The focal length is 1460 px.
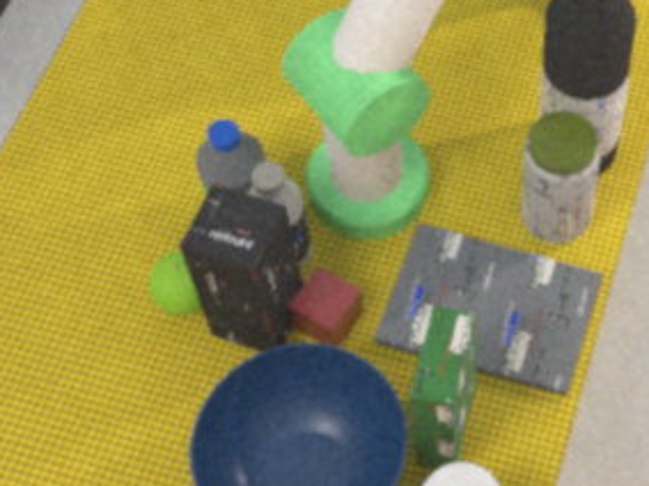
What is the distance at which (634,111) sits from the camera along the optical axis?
5.159 ft

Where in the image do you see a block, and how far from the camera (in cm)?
[326,308], 143.9 cm

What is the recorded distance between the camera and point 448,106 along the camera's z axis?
1.596 meters

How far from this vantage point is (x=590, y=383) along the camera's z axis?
228.0 cm

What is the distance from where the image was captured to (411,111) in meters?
1.372

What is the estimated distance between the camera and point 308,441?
1.427 metres

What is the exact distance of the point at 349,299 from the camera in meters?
1.442

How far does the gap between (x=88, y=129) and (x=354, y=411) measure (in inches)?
17.53

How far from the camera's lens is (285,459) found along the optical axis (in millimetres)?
1421

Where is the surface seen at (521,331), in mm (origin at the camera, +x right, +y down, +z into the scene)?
(194, 89, 1449)

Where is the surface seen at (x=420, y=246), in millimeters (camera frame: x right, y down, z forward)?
(97, 4, 1504)

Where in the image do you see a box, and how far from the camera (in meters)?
(244, 267), 1.310 meters

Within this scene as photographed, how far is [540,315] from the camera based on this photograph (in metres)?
1.455

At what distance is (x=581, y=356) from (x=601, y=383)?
0.861 meters
